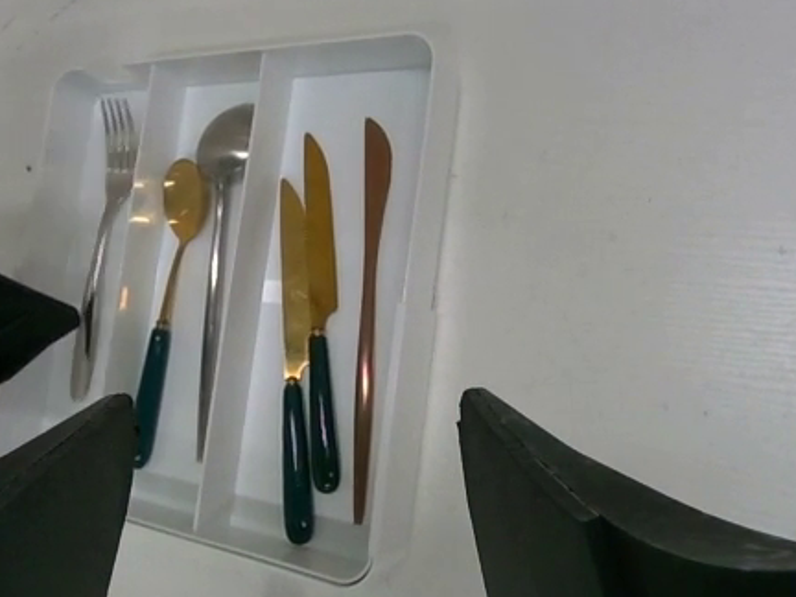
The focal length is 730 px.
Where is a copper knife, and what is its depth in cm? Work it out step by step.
Location: (369, 310)
Edge pixels: (362, 524), (379, 126)
Apparent span = sqrt((379 - 362)^2 + (524 - 126)^2) = 398 px
Real span: about 20.7 cm
Depth = focal length * real span / apparent span = 730 * 20.7 / 398 = 38.0 cm
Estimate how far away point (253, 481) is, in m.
0.401
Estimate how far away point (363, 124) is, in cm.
39.7
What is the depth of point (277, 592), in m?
0.392
